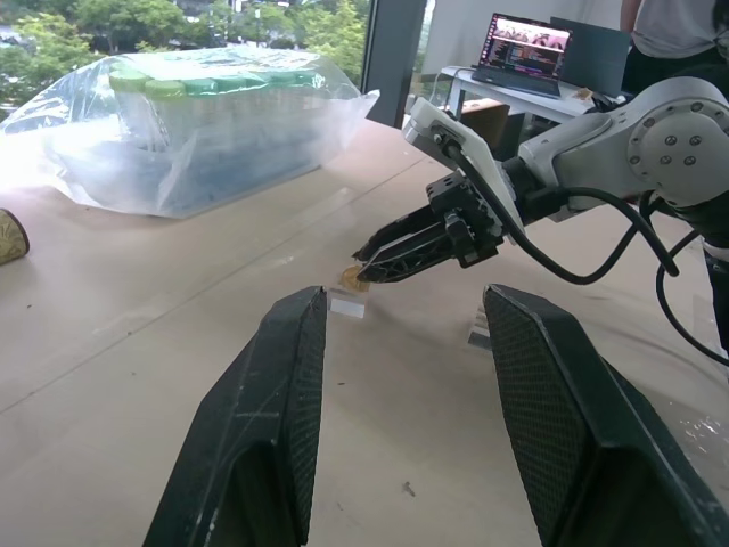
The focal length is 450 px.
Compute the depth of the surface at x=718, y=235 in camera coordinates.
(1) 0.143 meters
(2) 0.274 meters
(2)
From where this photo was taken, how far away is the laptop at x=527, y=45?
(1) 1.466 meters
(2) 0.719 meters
(1)
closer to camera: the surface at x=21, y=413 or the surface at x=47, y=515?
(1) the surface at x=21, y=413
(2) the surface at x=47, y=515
(2)
